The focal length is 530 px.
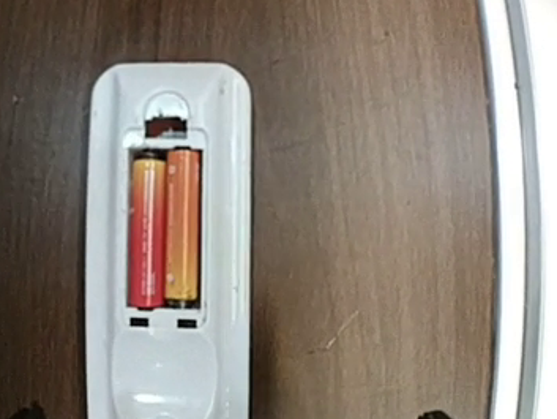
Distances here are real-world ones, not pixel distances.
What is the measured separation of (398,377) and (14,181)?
5.66 inches

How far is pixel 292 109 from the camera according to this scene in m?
0.172

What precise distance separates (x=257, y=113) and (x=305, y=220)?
0.038 metres

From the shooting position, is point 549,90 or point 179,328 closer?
point 179,328

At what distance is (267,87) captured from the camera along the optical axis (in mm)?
172

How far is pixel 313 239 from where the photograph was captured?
0.171 m

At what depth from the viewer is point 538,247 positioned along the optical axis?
0.179 meters

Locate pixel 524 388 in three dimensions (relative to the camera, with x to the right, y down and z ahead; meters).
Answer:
(0.091, 0.066, 0.175)

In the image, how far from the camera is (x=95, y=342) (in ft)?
0.478

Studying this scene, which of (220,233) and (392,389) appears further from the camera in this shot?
(392,389)

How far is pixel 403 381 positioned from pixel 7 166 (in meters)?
0.151

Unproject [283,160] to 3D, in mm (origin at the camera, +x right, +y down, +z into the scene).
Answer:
(2, -16, 171)

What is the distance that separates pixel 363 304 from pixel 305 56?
0.084 meters

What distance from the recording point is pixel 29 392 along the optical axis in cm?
15.8

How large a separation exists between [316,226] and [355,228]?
0.013 meters

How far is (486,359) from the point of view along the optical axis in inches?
6.87

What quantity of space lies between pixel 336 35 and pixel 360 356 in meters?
0.108

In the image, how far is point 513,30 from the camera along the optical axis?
0.601 ft

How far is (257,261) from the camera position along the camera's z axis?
16.8 centimetres

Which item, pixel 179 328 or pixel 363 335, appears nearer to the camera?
pixel 179 328

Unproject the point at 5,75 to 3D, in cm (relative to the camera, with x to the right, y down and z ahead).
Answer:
(-9.4, -4.6, 16.3)
